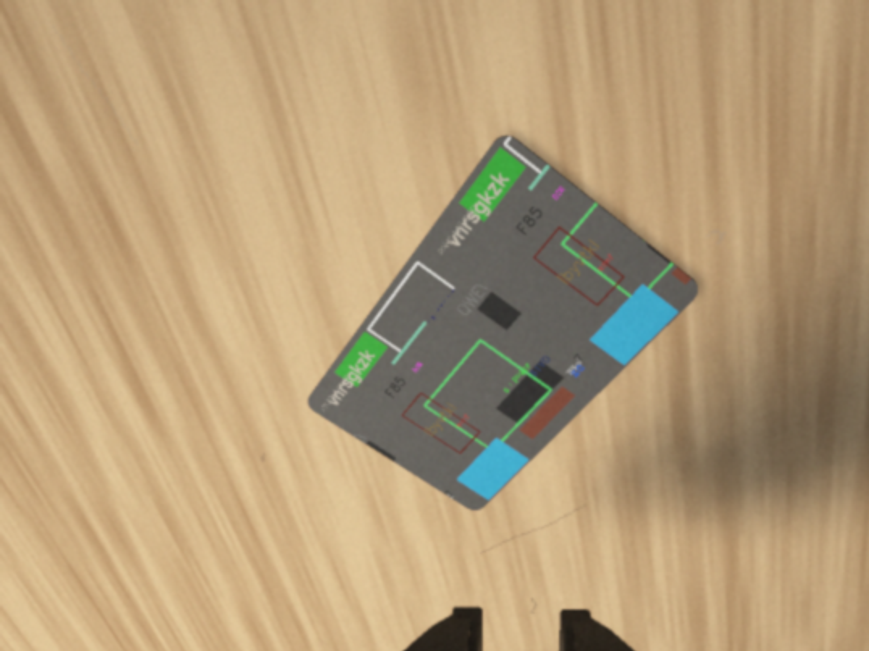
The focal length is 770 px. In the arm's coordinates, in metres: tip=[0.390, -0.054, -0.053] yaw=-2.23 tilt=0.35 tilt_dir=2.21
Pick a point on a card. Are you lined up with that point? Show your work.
Card: at (499, 328)
Where the gripper would land: (533, 537)
Offset right in the picture ≈ -0.010 m
Offset up in the picture ≈ 0.065 m
Picture right, in the arm's axes = (cos(yaw), sin(yaw)) = (cos(-2.23), sin(-2.23)) = (-0.612, -0.790)
Picture up, in the arm's axes = (-sin(yaw), cos(yaw)) = (0.790, -0.612)
Move = offset right × picture right + offset up × picture up = -0.010 × (-0.612, -0.790) + 0.065 × (0.790, -0.612) = (0.057, -0.032) m
Target = tip + move = (0.390, -0.054) + (0.057, -0.032) = (0.447, -0.086) m
Distance to move = √(0.057² + (-0.032)²) = 0.065 m
Lined up (within 0.02 m)? 0.065 ≥ 0.02, so no
